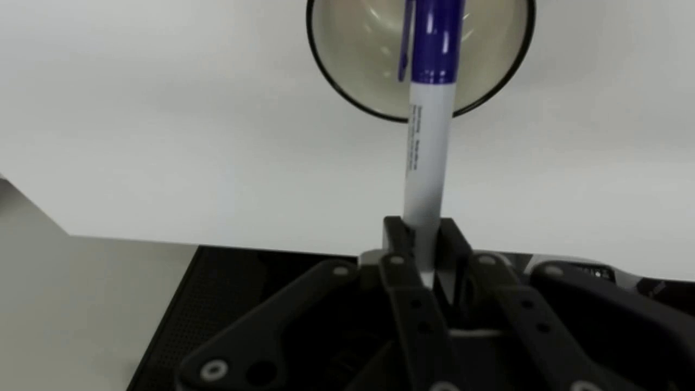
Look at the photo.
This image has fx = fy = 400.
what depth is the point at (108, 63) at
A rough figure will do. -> ~32 cm
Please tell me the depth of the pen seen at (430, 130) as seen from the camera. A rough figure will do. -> ~14 cm
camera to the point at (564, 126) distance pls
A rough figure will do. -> ~30 cm
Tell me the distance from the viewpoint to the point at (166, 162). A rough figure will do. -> ~41 cm
